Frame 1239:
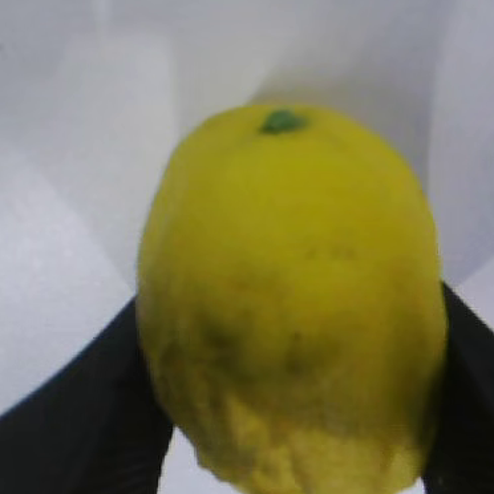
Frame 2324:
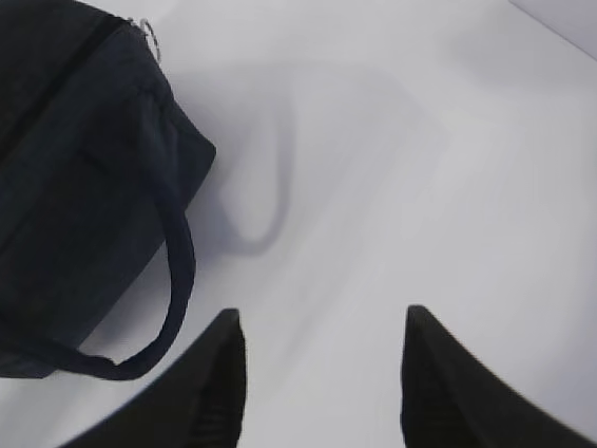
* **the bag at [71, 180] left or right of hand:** left
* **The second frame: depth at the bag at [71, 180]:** 28.3 cm
